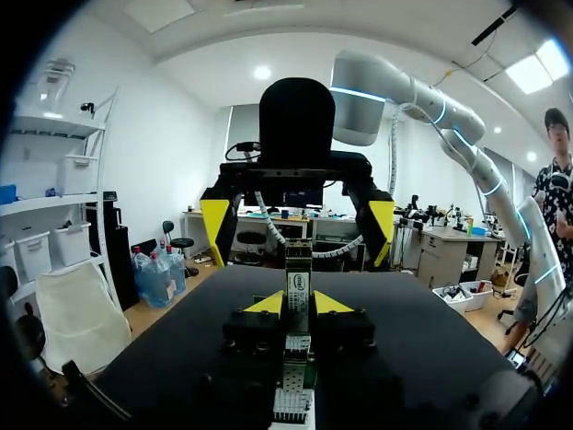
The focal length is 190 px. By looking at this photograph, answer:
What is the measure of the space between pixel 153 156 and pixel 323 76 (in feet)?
7.63

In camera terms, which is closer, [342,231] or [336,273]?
[336,273]

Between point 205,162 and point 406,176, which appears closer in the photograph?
point 406,176

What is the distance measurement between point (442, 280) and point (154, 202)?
10.926ft

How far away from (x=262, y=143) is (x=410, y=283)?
61.3 centimetres

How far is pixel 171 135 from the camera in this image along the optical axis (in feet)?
6.93

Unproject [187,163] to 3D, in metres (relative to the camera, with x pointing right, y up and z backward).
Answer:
(-1.490, 0.771, -2.555)

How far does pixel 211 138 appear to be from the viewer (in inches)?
121.98

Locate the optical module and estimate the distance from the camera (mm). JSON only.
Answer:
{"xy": [298, 270], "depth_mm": 105}

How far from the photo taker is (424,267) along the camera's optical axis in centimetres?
162.5

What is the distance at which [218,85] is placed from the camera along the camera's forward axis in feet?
7.25

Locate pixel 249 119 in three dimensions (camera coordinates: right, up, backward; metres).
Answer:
(-0.652, 1.651, -3.021)

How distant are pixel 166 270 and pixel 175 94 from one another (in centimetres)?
224.3

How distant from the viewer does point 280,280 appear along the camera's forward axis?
1.845 feet

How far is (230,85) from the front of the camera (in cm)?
224.8

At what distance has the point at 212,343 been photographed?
265 millimetres

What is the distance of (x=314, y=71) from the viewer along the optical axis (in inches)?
74.47

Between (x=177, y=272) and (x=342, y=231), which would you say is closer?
(x=177, y=272)
